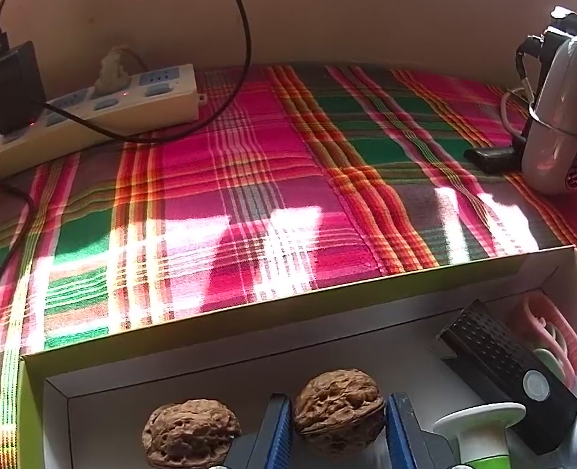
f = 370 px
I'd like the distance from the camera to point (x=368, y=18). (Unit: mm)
357 mm.
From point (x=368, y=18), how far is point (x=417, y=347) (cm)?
36.4 cm.
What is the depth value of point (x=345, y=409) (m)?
0.101 m.
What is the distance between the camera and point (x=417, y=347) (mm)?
139 mm.
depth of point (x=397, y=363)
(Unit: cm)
13.4 cm.
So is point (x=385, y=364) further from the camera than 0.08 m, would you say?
Yes.
